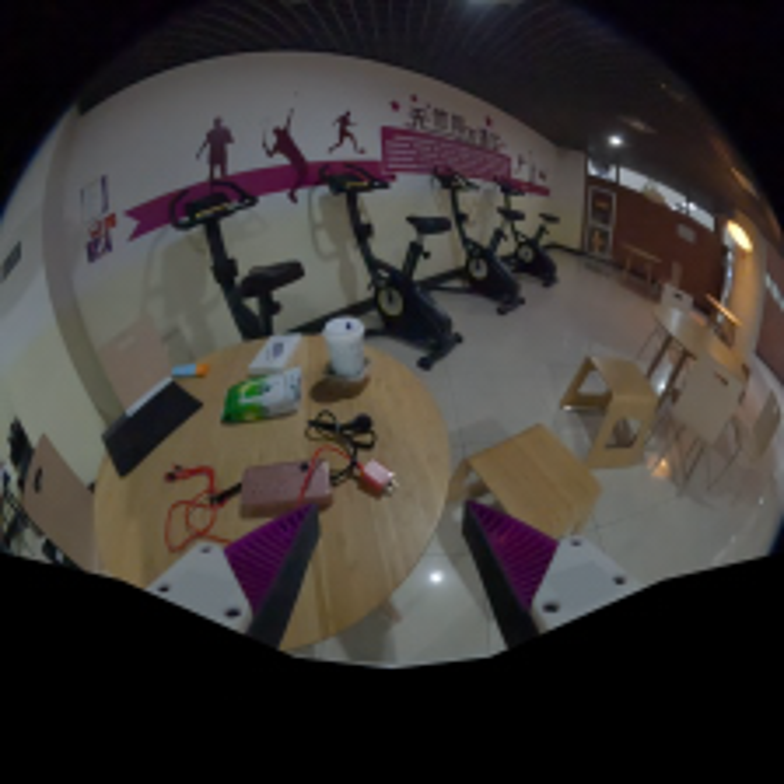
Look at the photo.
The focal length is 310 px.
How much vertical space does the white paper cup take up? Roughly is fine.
It's 6 in tall.
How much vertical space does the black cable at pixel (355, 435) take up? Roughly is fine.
I'd say 1 in.
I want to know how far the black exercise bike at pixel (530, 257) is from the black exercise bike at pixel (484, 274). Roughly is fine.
Approximately 53 in.
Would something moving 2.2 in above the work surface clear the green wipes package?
yes
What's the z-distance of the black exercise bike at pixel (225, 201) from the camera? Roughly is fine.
51 in from the camera.
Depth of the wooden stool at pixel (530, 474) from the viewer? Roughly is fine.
Around 35 in.
